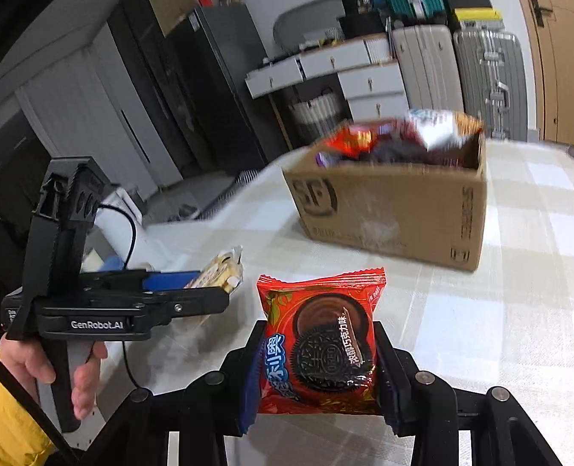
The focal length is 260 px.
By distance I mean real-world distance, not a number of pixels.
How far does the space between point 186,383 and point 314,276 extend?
0.177 m

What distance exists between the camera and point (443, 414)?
4.8cm

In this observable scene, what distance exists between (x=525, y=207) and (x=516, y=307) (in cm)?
15.5

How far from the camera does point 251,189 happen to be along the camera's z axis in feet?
1.807

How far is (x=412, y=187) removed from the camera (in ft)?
0.614

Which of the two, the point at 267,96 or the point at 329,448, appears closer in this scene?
the point at 329,448

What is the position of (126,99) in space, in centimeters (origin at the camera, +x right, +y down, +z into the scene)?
(-191.2, -162.2, 236.6)

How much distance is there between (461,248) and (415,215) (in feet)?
0.167

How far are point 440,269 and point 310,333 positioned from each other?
17.8 cm

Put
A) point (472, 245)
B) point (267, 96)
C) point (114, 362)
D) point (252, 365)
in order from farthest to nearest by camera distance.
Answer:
point (267, 96) → point (114, 362) → point (472, 245) → point (252, 365)

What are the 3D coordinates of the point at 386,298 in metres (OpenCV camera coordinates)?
(0.086, 0.056, 0.213)

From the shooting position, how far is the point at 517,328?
132mm

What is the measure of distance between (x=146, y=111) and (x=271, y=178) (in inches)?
105.70

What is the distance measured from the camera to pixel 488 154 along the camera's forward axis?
338 millimetres

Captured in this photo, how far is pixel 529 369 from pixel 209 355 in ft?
0.939

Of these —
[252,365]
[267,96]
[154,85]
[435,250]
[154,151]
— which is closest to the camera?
[252,365]

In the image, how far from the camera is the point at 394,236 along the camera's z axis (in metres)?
0.231

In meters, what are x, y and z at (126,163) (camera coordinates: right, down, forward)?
(-2.133, -0.982, 2.933)

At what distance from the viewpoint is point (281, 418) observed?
0.161 m

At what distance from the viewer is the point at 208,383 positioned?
7.1 centimetres

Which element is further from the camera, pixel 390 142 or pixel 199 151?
pixel 199 151

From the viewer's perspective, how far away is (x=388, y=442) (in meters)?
0.118
